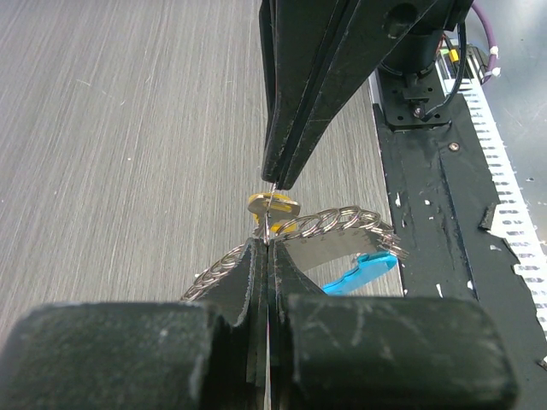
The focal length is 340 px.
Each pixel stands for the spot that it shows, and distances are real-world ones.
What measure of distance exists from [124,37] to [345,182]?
402mm

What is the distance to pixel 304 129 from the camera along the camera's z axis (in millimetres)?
122

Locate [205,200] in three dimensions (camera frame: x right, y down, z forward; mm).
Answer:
(-73, -7, 358)

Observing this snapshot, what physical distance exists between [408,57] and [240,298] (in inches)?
14.94

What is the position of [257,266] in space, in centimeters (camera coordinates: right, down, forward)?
(-0.5, 1.9, 10.9)

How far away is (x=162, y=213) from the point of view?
35.5 centimetres

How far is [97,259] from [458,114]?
1.374 ft

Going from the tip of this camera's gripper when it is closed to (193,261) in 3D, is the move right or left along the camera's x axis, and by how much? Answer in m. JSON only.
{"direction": "left", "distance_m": 0.075}

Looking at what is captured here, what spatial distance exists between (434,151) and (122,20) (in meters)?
0.492

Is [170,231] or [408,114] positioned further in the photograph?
[408,114]

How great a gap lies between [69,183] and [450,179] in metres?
0.419

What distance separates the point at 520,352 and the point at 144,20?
2.028ft

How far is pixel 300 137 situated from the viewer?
12.5 cm

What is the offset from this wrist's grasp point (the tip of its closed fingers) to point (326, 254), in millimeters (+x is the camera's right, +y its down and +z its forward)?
(31, 7, 28)

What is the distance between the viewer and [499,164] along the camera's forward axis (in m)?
0.345

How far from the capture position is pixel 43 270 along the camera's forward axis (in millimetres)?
338

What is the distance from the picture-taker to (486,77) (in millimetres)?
395

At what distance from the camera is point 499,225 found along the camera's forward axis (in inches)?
12.40

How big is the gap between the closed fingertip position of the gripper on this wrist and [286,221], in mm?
26

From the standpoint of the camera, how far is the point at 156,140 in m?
0.401

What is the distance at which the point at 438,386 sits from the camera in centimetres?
3.0

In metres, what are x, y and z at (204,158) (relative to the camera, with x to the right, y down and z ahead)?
(-0.079, -0.055, 0.383)

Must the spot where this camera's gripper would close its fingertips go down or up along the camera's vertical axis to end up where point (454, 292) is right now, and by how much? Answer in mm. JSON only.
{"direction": "down", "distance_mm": 57}

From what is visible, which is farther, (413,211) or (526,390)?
(413,211)

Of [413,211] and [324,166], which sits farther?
[324,166]

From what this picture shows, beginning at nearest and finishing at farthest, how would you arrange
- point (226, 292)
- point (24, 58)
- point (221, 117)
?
point (226, 292) → point (221, 117) → point (24, 58)

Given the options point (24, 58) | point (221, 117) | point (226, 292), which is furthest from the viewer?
point (24, 58)
